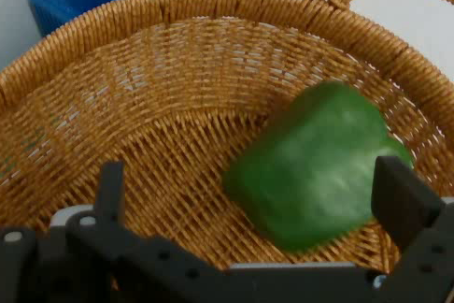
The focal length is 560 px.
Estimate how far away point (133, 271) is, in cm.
11.5
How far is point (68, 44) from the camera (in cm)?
29.1
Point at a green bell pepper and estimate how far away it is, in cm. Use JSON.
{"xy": [314, 165], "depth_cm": 25.7}
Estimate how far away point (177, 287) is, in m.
0.10
